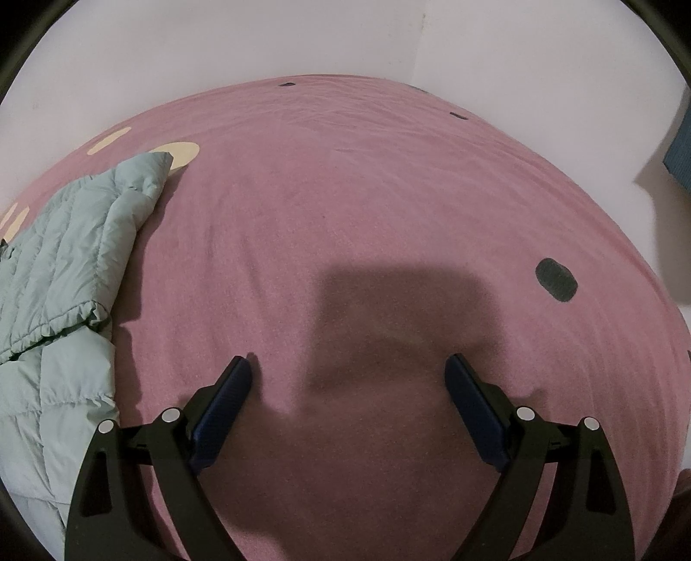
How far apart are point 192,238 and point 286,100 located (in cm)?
35.7

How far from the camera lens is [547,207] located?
0.775 feet

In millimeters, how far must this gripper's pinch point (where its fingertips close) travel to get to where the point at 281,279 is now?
62

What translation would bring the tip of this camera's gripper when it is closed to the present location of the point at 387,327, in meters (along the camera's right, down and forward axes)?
(0.019, -0.019, 0.005)

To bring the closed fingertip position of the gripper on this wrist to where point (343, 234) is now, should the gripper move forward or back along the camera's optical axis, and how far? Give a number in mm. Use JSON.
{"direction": "forward", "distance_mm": 44}

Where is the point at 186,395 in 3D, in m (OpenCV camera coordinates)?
(-0.075, 0.048, 0.100)

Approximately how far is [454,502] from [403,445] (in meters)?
0.04

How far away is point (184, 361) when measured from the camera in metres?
0.11

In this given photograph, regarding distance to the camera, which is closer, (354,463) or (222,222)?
(354,463)

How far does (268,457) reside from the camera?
89 mm

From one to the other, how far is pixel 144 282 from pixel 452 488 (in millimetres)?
202

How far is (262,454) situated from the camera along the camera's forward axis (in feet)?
0.29

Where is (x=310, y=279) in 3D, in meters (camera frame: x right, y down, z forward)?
(-0.021, -0.007, 0.150)

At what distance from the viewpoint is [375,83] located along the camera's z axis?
512mm

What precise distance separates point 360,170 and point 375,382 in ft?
0.62

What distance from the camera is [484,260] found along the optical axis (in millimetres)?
169

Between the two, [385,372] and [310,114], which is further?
[310,114]

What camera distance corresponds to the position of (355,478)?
0.09 m

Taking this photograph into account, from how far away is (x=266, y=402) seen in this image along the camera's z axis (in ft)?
0.35

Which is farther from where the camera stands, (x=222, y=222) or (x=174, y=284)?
(x=222, y=222)

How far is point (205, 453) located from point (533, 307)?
0.19 m

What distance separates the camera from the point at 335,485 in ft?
0.28

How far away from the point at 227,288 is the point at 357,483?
120mm

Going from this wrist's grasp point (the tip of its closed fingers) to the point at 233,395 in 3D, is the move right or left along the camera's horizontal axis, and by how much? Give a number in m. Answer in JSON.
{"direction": "left", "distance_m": 0.044}

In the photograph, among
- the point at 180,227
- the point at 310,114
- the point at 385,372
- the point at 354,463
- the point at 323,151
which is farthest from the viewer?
the point at 310,114

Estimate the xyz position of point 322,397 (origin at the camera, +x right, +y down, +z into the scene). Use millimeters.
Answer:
(-11, 46, 111)

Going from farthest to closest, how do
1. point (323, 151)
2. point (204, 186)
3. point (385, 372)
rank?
point (323, 151) → point (204, 186) → point (385, 372)
